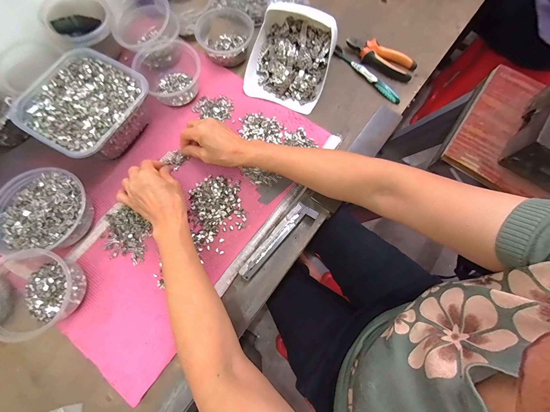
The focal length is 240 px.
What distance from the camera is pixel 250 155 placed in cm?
37.5

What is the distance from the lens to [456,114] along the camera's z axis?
701 millimetres

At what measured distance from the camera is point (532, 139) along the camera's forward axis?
1.491 ft

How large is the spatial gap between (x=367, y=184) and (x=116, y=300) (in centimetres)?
41.0

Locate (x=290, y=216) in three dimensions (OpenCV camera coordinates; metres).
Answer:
(0.025, 0.017, 0.395)

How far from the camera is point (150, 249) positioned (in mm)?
397

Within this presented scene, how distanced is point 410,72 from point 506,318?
48.9 centimetres

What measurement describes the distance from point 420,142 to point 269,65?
66.6cm

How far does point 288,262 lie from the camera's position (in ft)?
1.321

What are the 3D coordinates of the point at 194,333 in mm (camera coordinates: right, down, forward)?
(-94, 150, 285)

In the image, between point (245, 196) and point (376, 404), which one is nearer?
point (376, 404)

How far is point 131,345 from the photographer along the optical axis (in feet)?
1.160

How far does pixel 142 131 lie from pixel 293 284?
46.4 cm

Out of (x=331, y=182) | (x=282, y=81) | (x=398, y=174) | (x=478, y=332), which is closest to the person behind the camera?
(x=478, y=332)

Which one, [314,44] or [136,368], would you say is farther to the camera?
[314,44]

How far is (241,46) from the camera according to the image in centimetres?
51.1

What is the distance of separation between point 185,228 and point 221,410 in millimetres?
217

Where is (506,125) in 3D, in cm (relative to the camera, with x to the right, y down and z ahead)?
(49.6, -17.4, 52.3)

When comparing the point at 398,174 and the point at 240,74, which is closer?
the point at 398,174

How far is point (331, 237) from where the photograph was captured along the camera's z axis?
0.547 meters

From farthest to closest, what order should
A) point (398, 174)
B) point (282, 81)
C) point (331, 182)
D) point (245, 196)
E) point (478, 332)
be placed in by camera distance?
point (282, 81)
point (245, 196)
point (331, 182)
point (398, 174)
point (478, 332)

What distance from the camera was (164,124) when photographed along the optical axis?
46.3 cm

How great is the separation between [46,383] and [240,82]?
583 mm
